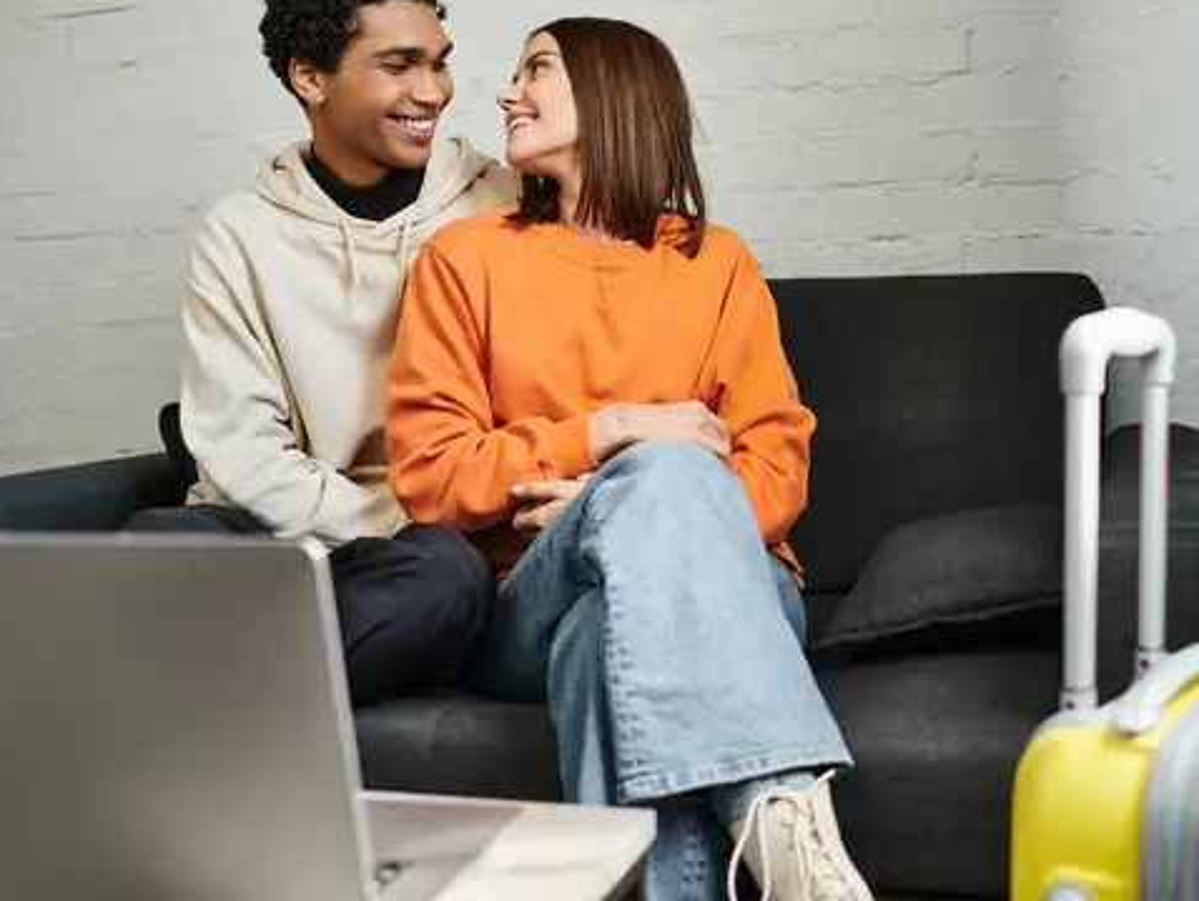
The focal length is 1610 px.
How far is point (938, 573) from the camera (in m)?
1.627
